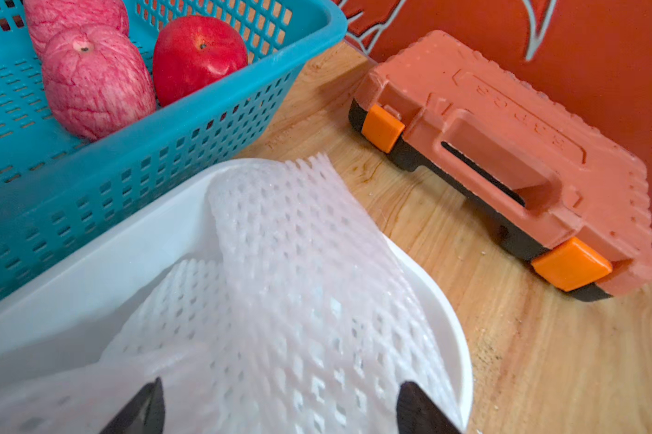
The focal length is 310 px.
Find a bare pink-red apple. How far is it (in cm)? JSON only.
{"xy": [97, 80], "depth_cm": 19.6}
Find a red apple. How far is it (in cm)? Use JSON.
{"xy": [199, 47], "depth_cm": 21.8}
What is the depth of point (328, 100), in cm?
34.4
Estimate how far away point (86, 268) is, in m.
0.128
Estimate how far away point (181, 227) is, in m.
0.161
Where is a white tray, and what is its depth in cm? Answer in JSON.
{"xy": [47, 331], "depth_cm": 12.8}
